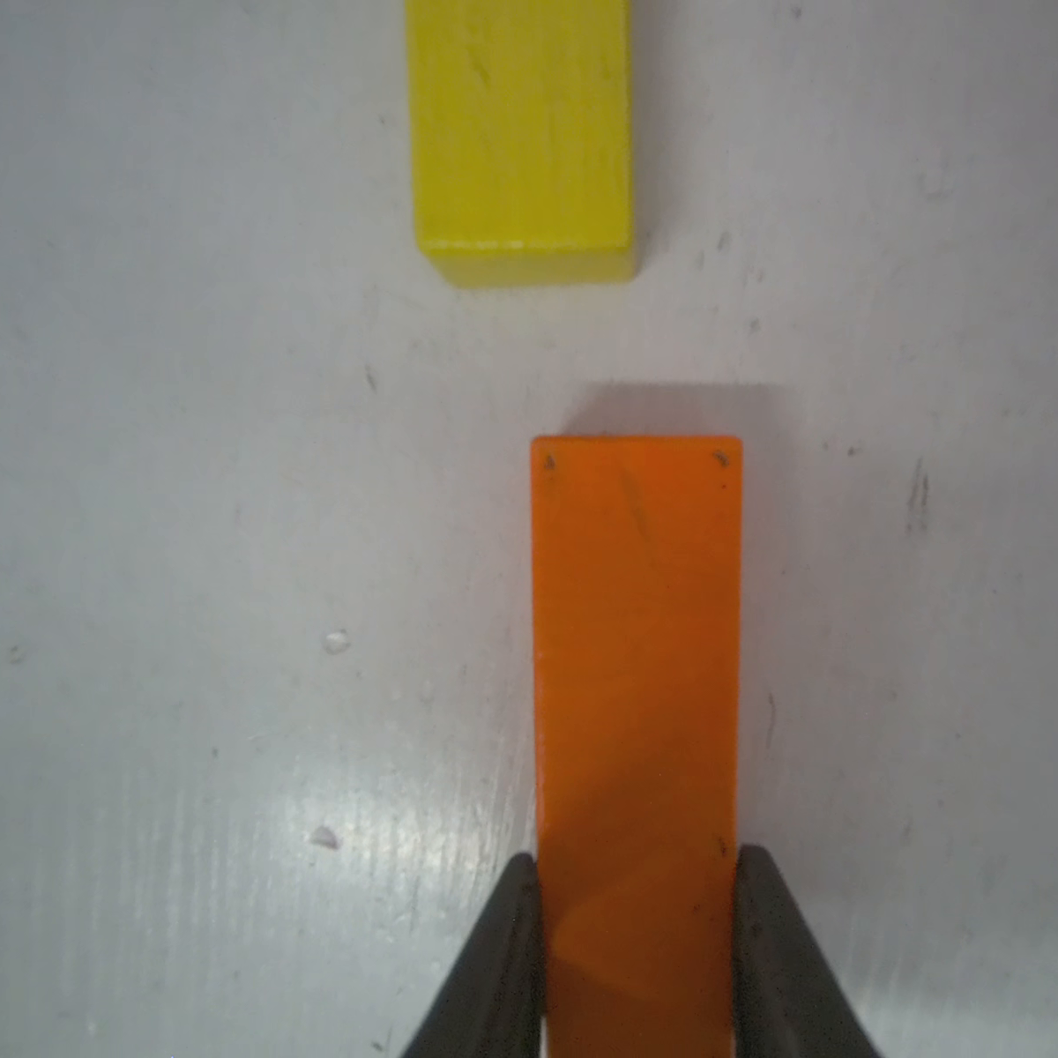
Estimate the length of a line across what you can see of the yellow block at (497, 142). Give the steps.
Real span ≈ 2.7 cm
Edges: (411, 144), (632, 141)
Span in pixels = √((632 - 411)² + (144 - 141)²) = 221 px
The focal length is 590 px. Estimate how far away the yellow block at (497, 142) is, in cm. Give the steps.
Depth = focal length × real span / span in pixels = 590 × 2.7 / 221 = 7.2 cm
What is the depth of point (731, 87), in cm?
8.4
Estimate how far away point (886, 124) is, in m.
0.084
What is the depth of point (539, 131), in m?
0.072
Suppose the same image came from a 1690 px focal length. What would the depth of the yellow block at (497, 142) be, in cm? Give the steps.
Depth = focal length × real span / span in pixels = 1690 × 2.7 / 221 = 20.6 cm
